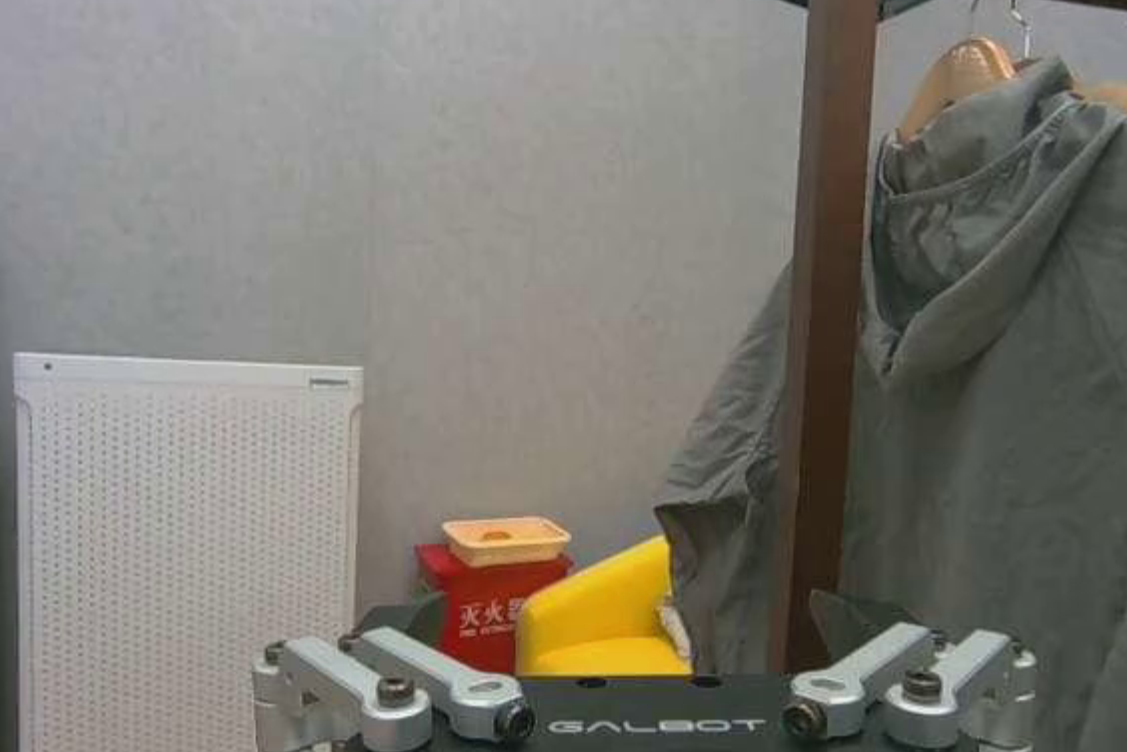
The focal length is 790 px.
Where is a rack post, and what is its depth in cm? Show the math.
Location: (842, 107)
Edges: (793, 301), (858, 305)
Apparent span = sqrt((858 - 793)**2 + (305 - 301)**2) = 65 px
True span ~ 4.5 cm
Depth = focal length * true span / apparent span = 790 * 4.5 / 65 = 54.7 cm
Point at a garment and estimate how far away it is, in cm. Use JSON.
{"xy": [1042, 385], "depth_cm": 45.1}
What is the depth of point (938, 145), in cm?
50.4
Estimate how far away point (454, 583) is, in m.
1.81
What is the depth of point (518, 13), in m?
1.98
